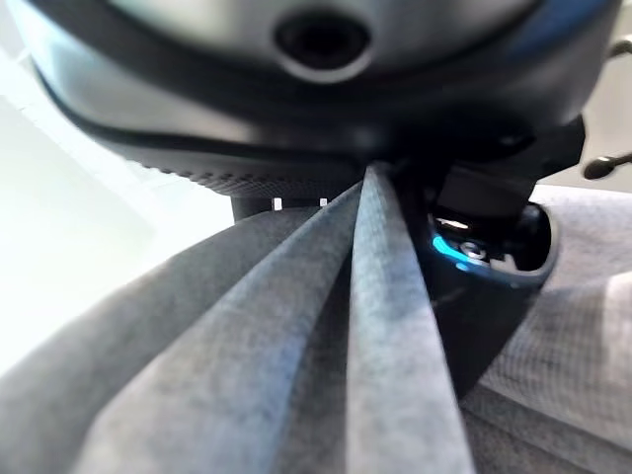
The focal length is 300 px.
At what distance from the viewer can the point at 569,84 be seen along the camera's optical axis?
0.185 ft

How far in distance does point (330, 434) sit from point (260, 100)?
0.064 meters

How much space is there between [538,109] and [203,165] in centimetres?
7.4

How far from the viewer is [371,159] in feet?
0.238

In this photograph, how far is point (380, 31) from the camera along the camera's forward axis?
5.0 centimetres

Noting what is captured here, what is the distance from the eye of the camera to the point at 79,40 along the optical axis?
0.043 metres

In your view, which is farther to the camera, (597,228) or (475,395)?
(597,228)

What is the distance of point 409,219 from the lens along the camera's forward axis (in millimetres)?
67

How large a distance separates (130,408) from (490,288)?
0.066m

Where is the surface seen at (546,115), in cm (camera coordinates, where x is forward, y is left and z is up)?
(6.4, -4.6, 2.8)

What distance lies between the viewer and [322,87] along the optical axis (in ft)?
0.192

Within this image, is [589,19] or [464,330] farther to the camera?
[464,330]

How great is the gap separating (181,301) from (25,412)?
0.088ft

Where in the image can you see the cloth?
(376,346)

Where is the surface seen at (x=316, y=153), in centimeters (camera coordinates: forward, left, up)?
(7.0, 0.3, 2.2)

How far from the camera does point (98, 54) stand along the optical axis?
47 mm

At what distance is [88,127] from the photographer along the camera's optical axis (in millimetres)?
61
